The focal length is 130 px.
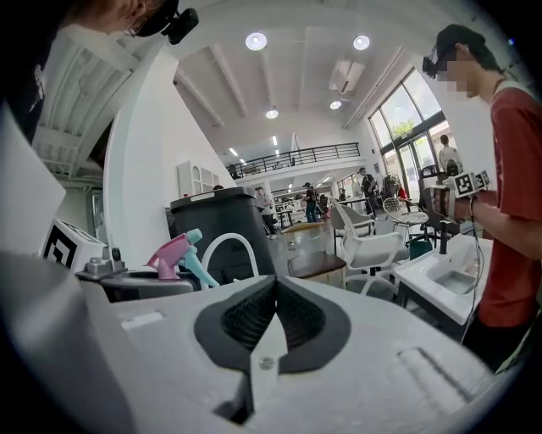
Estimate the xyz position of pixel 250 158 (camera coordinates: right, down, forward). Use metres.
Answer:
(-1.219, -2.959, 6.499)

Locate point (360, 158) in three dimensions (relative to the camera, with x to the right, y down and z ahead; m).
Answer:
(4.257, -2.688, 5.254)

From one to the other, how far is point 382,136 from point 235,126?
6.592 meters

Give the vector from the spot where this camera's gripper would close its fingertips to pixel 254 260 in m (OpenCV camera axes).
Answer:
(-0.057, 0.109, 0.320)

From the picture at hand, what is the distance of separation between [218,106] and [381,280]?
734.7cm

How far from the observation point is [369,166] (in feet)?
16.490

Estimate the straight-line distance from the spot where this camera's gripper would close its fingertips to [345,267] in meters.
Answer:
0.911

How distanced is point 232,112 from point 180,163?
15.828 ft

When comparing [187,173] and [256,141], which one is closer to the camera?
[187,173]

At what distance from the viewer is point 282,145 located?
6052mm

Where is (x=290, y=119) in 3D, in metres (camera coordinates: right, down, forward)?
(0.812, -4.526, 5.259)

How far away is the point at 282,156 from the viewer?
20.082ft

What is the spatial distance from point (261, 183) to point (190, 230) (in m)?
5.627

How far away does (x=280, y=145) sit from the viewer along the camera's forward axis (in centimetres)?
605.2

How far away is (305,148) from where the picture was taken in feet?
19.055

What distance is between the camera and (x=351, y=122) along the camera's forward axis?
493.6 centimetres

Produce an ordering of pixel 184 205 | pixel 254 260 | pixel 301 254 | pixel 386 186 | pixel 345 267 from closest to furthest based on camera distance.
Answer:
pixel 254 260, pixel 184 205, pixel 345 267, pixel 301 254, pixel 386 186

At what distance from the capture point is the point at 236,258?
0.688 m

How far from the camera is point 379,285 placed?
922 millimetres

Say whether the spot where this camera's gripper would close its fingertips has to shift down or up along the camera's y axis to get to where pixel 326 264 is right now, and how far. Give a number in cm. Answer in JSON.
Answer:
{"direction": "down", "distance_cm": 31.2}

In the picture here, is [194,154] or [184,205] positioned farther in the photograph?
[194,154]

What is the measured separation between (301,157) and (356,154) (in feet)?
9.268

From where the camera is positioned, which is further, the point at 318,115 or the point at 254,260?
the point at 318,115

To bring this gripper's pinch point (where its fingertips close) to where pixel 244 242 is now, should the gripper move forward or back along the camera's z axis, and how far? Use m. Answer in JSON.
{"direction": "forward", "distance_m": 0.291}

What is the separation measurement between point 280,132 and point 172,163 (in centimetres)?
545.0

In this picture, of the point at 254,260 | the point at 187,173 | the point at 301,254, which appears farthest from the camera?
the point at 187,173

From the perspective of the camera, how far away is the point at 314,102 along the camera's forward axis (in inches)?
181.89
